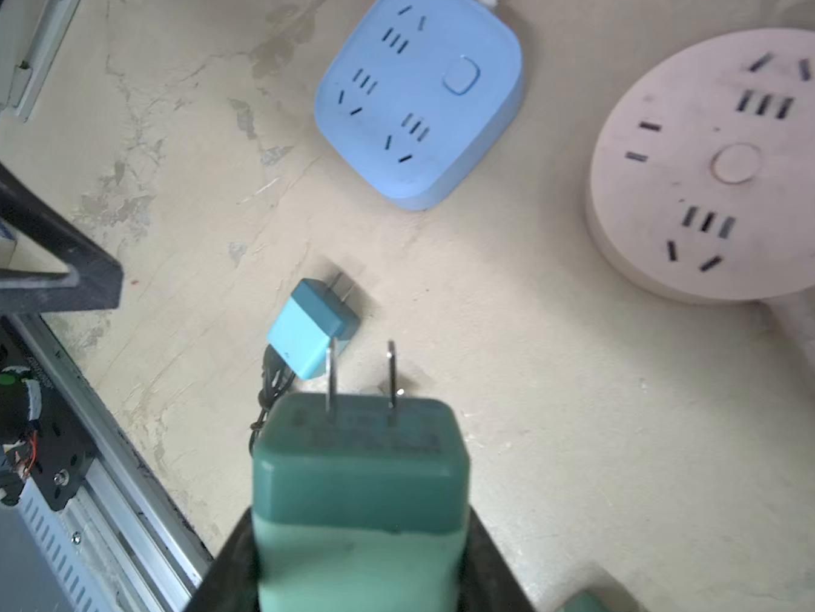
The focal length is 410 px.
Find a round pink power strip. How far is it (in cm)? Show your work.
Location: (759, 152)
Edge pixels: (740, 32), (769, 297)
Size in pixels = sqrt((769 - 740)^2 + (297 - 32)^2) = 267 px
Real size: about 9.9 cm
Distance = focal length * real size / size in pixels = 410 * 9.9 / 267 = 15.2 cm
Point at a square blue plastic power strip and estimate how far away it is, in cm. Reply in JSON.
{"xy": [420, 91], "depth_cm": 21.7}
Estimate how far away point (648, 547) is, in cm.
19.3
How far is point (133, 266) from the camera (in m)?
0.349
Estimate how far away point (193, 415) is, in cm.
31.2
